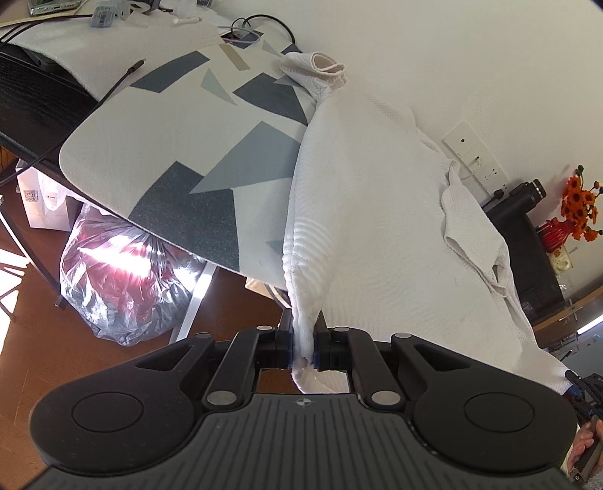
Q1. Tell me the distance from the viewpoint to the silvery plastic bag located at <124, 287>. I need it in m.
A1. 0.571

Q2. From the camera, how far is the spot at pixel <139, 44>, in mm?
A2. 217

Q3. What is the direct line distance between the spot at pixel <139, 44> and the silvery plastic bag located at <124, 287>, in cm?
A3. 53.7

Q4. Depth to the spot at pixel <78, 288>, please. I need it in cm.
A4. 54.3

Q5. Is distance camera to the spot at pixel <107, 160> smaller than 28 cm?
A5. Yep

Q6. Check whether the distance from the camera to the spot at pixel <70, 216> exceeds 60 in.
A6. Nope

